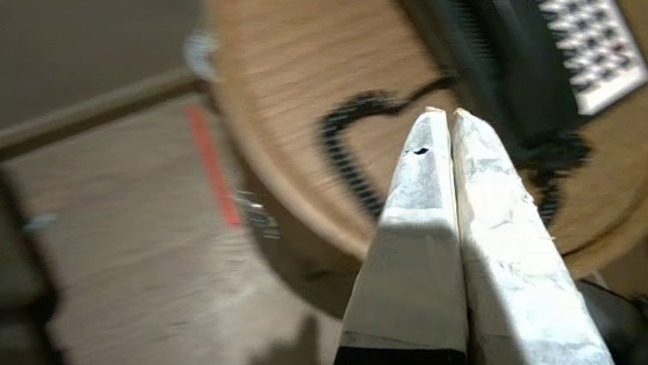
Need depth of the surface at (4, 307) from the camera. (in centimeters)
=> Maybe 65.9 cm.
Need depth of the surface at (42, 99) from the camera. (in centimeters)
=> Maybe 75.9 cm.
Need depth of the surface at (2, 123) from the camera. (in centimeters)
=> Maybe 76.3 cm.
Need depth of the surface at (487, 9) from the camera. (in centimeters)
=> Maybe 31.5 cm.
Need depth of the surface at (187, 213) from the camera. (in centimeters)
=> Maybe 90.7 cm.
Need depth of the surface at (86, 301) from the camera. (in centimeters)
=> Maybe 86.0 cm.
